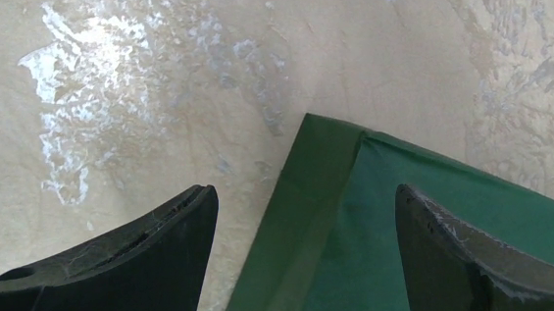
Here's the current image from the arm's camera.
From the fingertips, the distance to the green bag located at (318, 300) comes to 0.05 m.
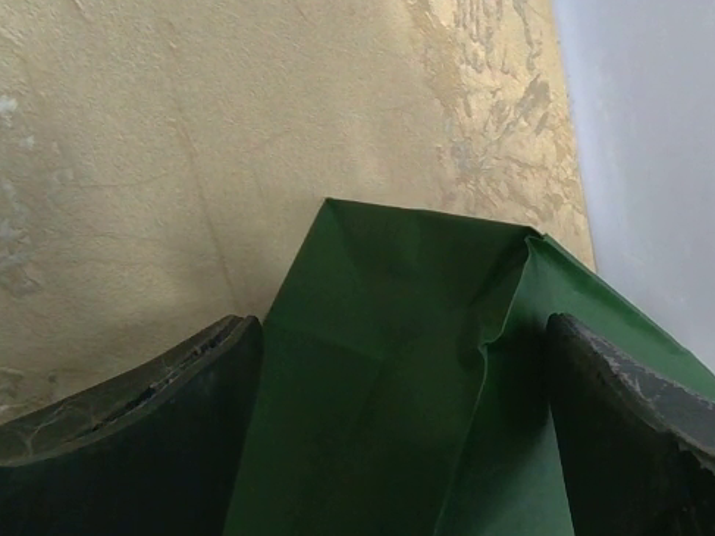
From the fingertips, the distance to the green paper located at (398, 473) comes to 0.03 m.
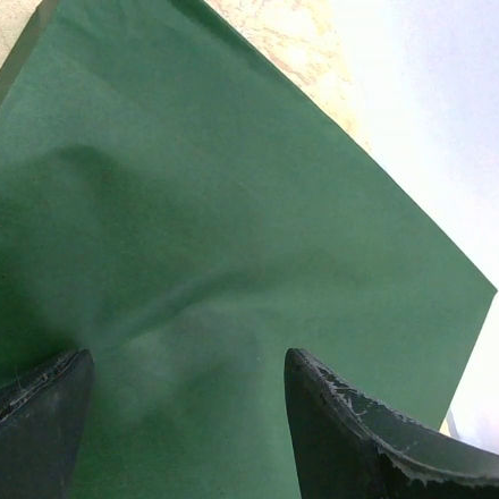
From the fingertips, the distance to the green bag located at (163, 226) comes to 0.04 m.
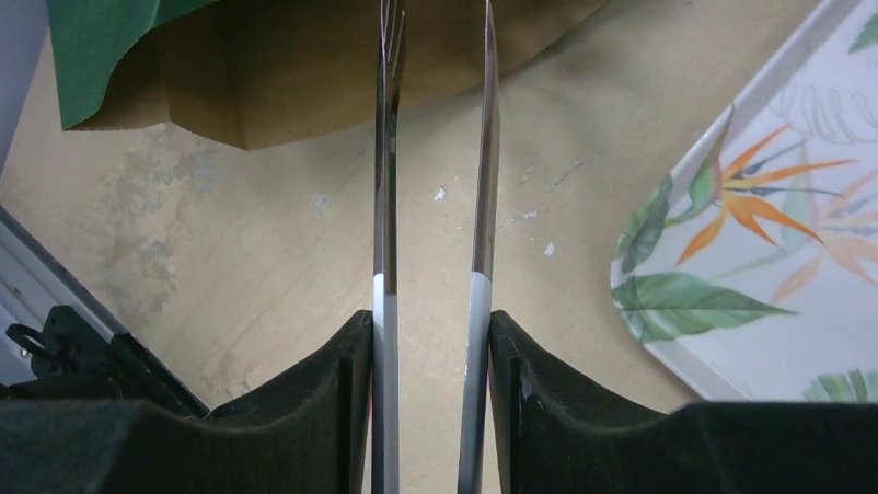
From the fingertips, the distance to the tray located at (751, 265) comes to 0.16 m.
